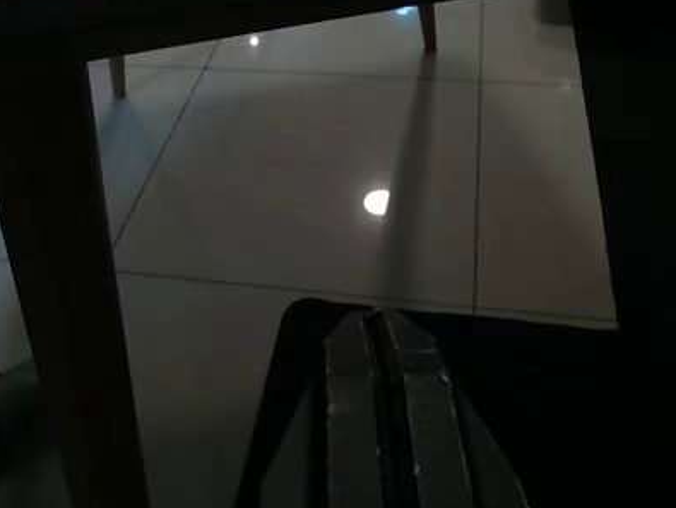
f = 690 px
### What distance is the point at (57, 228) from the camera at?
Approx. 11.6 inches.

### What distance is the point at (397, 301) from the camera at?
Approx. 38.9 inches.

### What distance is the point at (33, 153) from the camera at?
Approx. 10.7 inches.

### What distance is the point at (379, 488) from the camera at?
Approx. 2.9 inches.

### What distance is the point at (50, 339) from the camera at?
Approx. 13.0 inches.

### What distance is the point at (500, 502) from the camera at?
Approx. 2.9 inches.

